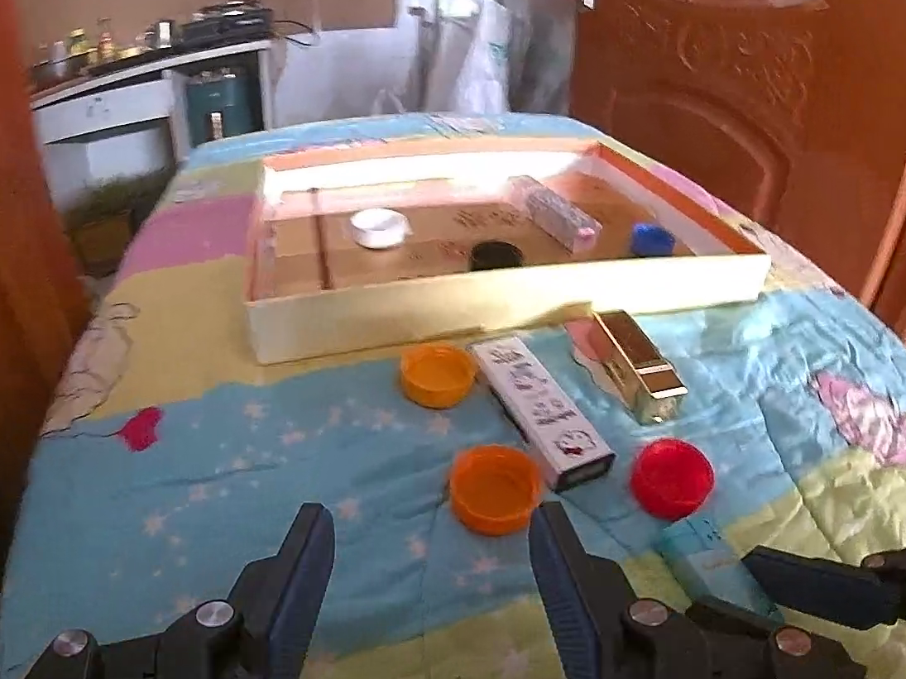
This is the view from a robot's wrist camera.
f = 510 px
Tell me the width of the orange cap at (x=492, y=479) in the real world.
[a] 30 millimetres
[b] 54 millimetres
[a] 30 millimetres
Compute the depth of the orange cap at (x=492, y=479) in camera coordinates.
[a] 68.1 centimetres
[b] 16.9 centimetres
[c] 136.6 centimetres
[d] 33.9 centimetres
[b] 16.9 centimetres
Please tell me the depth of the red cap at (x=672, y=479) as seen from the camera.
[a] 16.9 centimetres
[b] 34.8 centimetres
[a] 16.9 centimetres
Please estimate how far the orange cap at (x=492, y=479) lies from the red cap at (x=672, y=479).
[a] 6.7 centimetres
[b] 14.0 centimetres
[a] 6.7 centimetres
